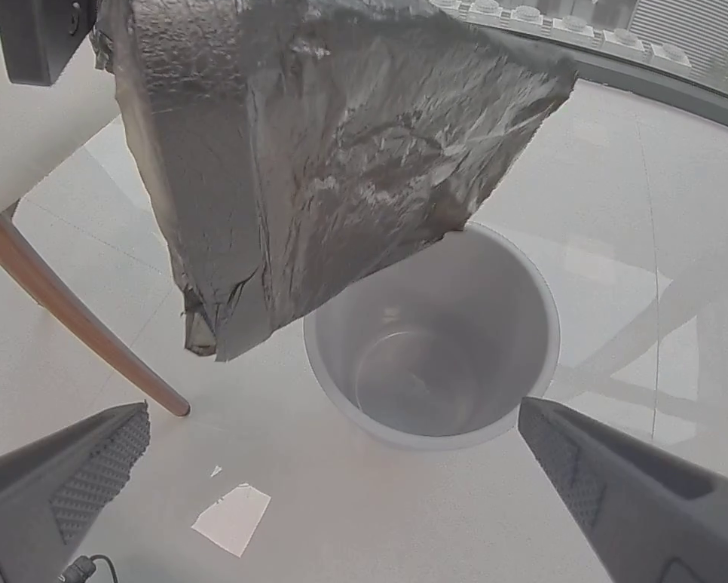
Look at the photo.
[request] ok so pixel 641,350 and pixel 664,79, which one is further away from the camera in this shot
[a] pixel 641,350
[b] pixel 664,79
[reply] [b] pixel 664,79
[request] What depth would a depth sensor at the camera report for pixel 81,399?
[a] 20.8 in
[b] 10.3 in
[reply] [a] 20.8 in
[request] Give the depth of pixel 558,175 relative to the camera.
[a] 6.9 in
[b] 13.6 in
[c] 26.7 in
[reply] [c] 26.7 in
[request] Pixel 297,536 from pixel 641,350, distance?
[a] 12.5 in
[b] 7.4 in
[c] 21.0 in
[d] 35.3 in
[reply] [c] 21.0 in
